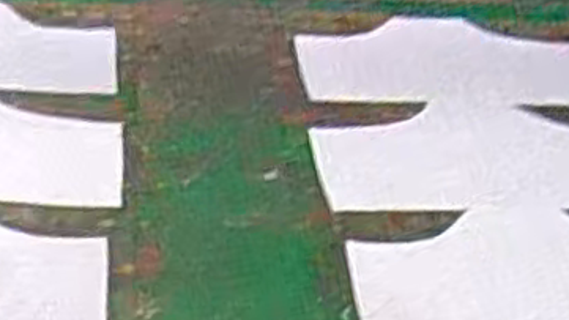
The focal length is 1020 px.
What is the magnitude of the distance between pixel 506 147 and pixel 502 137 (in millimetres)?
16

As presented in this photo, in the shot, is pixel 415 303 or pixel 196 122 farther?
pixel 196 122

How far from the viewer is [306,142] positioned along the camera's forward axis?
89.6cm

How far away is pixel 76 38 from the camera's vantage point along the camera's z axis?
3.269 feet

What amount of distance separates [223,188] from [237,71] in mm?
180

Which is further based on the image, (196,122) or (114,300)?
(196,122)

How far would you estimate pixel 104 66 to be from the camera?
3.134ft

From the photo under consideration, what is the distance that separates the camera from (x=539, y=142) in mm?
956

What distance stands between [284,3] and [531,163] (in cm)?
34.7

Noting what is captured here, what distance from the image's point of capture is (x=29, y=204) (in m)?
0.781

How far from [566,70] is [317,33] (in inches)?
9.97

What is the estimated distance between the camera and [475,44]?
1.093 m

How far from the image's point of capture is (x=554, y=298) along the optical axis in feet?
2.576

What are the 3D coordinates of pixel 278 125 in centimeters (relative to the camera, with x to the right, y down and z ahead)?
(-0.6, -3.1, 91.2)

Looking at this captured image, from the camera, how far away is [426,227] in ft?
2.750

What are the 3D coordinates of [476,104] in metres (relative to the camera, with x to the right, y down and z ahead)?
(0.184, -0.053, 1.004)

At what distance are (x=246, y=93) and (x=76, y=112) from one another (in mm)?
161

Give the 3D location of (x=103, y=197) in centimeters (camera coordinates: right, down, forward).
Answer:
(-14.2, 3.0, 79.5)

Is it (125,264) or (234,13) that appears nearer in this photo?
(125,264)

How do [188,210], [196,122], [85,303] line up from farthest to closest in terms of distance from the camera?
[196,122] > [188,210] > [85,303]

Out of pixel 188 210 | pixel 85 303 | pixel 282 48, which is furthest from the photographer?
pixel 282 48

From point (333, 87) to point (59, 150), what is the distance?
10.99 inches

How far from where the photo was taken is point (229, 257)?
0.770 meters
